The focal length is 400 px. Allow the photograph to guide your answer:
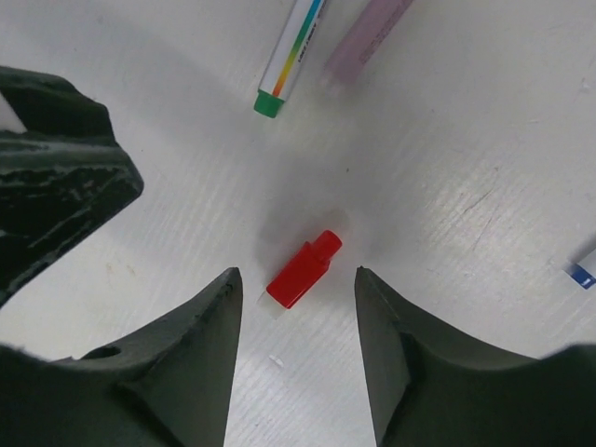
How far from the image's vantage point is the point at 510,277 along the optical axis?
0.493 ft

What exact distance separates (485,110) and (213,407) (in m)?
0.126

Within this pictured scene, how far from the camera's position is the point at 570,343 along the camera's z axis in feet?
0.498

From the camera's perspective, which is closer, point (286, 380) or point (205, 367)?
point (205, 367)

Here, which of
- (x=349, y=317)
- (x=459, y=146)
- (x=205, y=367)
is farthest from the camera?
(x=349, y=317)

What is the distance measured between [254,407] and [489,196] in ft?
0.453

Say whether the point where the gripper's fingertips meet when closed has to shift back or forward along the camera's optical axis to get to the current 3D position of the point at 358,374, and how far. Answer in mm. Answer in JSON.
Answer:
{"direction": "forward", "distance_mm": 23}

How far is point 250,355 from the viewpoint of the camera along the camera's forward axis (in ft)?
0.591

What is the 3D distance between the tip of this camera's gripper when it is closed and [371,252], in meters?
0.030

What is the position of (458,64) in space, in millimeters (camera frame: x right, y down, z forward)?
(55, -54, 136)

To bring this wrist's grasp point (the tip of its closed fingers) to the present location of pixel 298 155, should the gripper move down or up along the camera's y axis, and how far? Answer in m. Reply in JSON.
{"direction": "up", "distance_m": 0.045}

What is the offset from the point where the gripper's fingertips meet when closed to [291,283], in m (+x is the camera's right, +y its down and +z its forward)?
(-0.003, 0.004, 0.007)

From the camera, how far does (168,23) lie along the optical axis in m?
0.150

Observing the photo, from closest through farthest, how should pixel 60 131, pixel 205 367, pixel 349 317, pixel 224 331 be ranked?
pixel 60 131 < pixel 205 367 < pixel 224 331 < pixel 349 317

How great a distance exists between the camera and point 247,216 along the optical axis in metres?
0.164

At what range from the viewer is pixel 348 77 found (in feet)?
0.467

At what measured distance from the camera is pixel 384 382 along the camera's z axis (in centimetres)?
9.5

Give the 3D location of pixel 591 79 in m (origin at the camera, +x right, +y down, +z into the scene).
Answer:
(0.096, -0.047, 0.129)

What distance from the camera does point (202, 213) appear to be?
16.7 centimetres

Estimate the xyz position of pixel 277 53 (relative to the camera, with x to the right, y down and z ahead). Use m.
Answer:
(-0.007, -0.058, 0.138)

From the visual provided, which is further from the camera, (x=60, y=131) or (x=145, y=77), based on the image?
(x=145, y=77)

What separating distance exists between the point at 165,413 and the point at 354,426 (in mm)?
139

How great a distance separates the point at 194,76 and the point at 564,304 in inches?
6.49

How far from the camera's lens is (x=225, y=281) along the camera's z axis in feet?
0.403

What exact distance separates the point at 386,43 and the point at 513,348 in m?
0.126

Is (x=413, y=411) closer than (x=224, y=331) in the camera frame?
Yes

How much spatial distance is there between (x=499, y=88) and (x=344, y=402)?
0.141m
